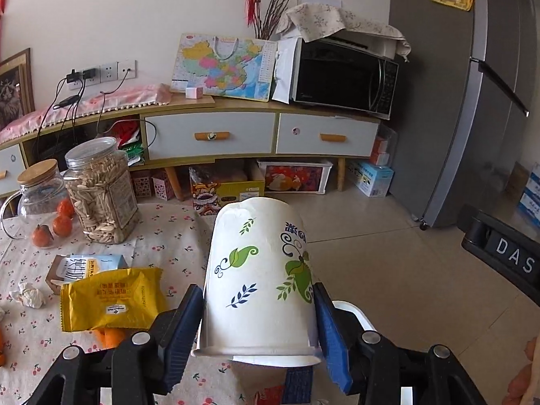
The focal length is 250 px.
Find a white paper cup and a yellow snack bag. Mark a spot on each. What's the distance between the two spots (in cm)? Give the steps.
White paper cup: pixel (260, 281), depth ≈ 9.7 cm
Yellow snack bag: pixel (112, 299), depth ≈ 23.8 cm
Gap across the image ≈ 17.3 cm
Depth gap = 23.8 − 9.7 = 14.1 cm
Total distance = √(gap across the image² + depth gap²) = √(17.3² + 14.1²) = 22.3 cm
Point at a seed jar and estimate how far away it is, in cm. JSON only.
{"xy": [101, 191], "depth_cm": 29.7}
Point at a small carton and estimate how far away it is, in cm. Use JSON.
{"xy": [83, 268], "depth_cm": 26.7}
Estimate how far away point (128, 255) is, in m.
0.327
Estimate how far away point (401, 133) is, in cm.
98.8
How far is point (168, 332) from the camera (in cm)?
7.8
